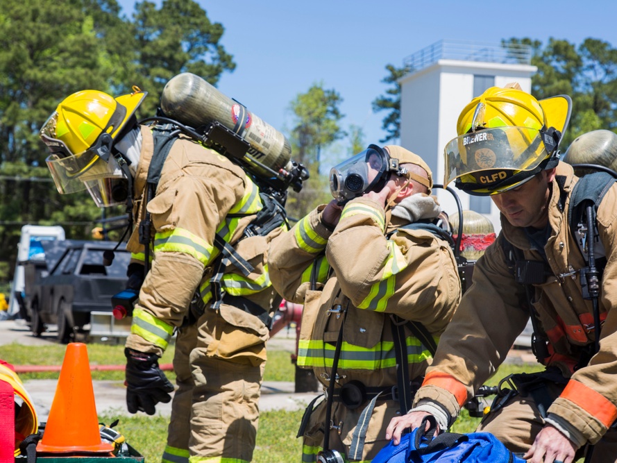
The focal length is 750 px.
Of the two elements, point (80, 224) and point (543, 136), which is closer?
point (543, 136)

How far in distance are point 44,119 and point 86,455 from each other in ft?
134

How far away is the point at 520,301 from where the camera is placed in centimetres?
293

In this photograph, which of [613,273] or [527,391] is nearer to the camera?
[613,273]

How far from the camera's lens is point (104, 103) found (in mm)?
4245

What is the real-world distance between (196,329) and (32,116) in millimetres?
39672

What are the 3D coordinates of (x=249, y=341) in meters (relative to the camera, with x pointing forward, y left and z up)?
(3.97, 0.31, -0.58)

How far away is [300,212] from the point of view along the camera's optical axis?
1433 inches

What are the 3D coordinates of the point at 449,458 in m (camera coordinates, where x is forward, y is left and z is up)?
(2.14, -0.40, -0.65)

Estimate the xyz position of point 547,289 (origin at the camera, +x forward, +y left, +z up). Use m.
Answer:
(2.69, -0.86, -0.21)

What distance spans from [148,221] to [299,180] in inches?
45.4

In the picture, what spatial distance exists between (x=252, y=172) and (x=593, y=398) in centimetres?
279

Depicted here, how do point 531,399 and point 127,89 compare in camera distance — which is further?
point 127,89

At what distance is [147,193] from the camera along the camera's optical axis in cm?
416

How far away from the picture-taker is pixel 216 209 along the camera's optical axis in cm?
399

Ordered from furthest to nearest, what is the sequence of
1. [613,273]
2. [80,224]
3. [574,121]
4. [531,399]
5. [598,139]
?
[574,121]
[80,224]
[598,139]
[531,399]
[613,273]

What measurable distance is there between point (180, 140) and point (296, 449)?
8.87ft

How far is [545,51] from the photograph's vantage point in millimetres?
55860

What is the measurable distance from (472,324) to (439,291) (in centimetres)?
19

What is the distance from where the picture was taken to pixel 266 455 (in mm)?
5451

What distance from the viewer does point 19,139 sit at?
42.3 meters

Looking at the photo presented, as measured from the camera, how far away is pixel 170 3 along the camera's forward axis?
4856 centimetres

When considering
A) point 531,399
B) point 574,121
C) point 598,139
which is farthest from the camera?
point 574,121
